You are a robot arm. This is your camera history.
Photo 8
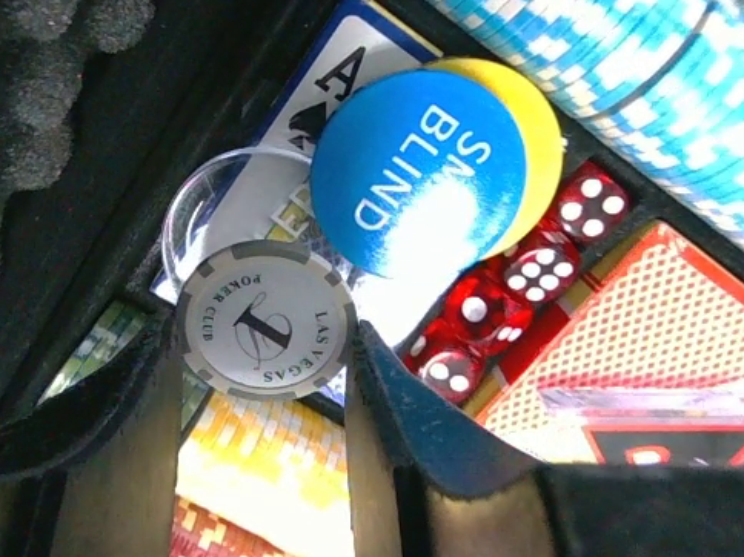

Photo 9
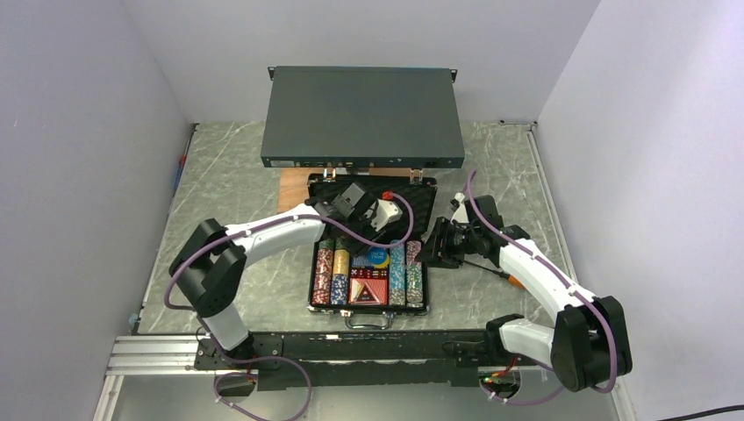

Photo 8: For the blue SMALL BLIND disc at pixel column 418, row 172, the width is two inches.
